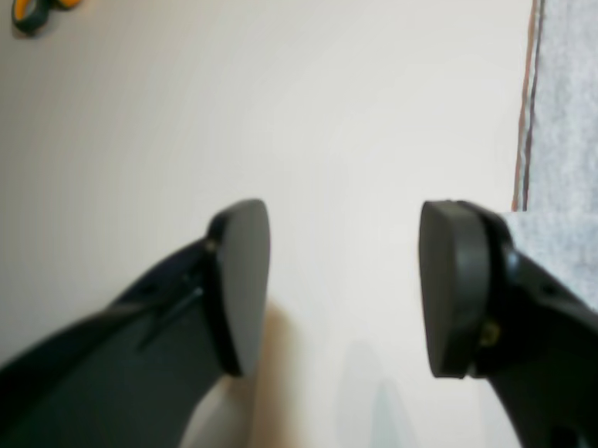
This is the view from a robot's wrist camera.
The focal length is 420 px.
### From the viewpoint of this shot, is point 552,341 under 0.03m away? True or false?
false

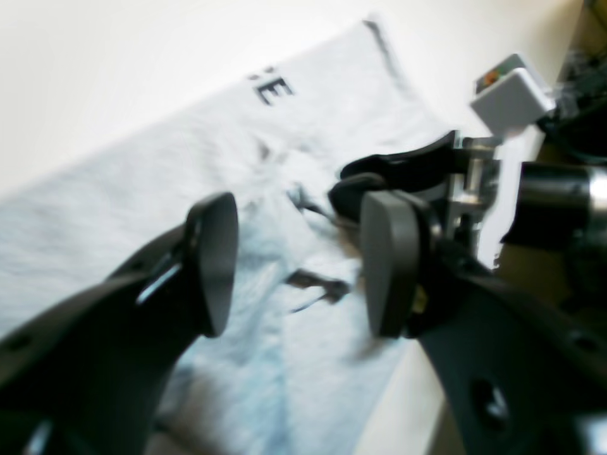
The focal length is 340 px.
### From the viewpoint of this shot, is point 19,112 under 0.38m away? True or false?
true

